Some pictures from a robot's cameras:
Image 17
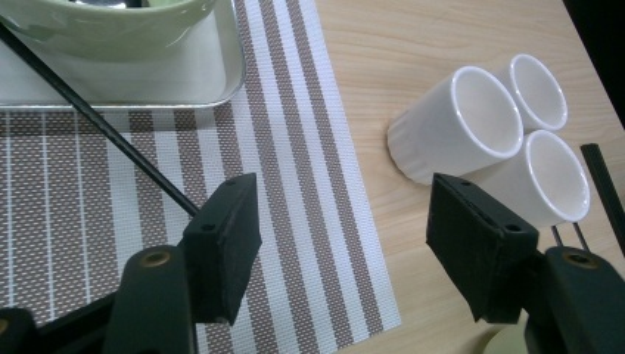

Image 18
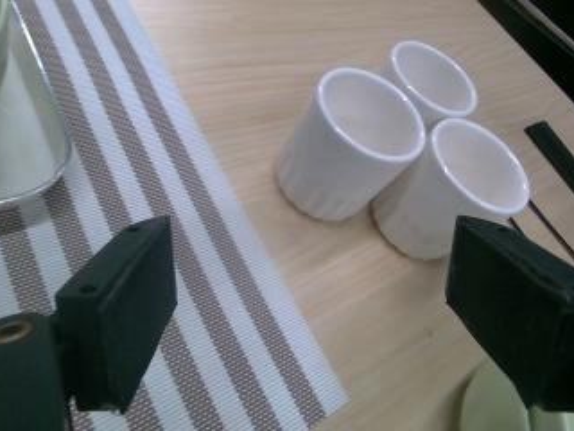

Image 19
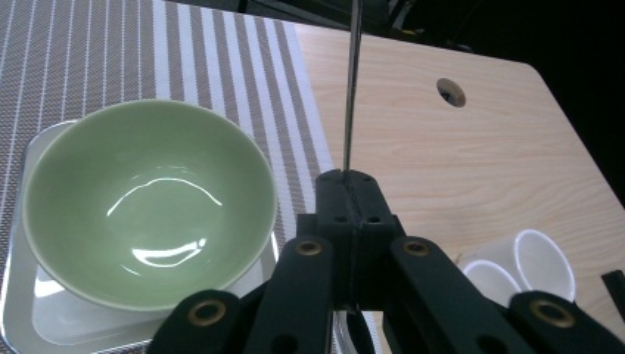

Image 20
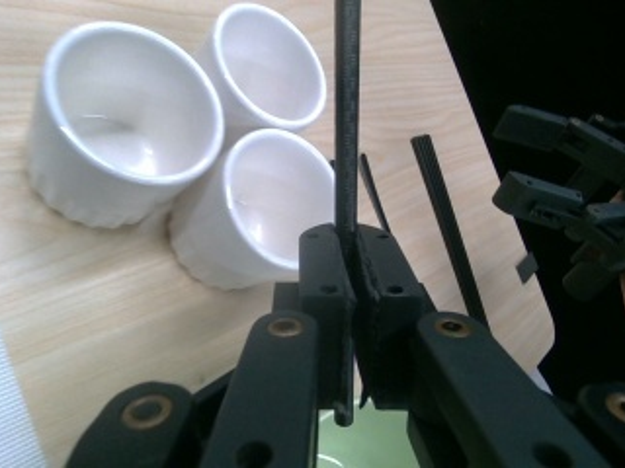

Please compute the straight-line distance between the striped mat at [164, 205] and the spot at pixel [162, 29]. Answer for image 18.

Approximately 14.5 cm

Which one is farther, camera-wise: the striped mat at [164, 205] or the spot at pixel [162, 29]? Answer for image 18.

The spot at pixel [162, 29]

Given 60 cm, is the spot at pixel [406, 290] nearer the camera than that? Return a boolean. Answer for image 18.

True

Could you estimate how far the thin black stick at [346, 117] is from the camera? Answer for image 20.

Approximately 9.5 cm

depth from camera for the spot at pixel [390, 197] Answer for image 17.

Approximately 23.1 cm

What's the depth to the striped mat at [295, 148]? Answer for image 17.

Approximately 20.9 cm

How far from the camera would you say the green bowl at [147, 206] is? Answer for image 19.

Approximately 21.7 cm

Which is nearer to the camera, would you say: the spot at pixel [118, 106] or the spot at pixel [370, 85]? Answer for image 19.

The spot at pixel [118, 106]

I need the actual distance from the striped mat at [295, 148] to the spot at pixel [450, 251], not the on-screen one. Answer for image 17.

Approximately 13.5 cm

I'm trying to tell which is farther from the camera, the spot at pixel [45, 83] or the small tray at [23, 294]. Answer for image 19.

The spot at pixel [45, 83]

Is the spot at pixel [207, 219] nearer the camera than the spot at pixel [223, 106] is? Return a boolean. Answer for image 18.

True

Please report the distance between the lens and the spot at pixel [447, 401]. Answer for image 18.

Approximately 21.4 cm

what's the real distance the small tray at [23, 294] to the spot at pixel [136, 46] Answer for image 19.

Approximately 21.0 cm

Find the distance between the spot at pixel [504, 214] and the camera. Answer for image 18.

Approximately 20.3 cm

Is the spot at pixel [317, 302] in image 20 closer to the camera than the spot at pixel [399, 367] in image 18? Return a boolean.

True

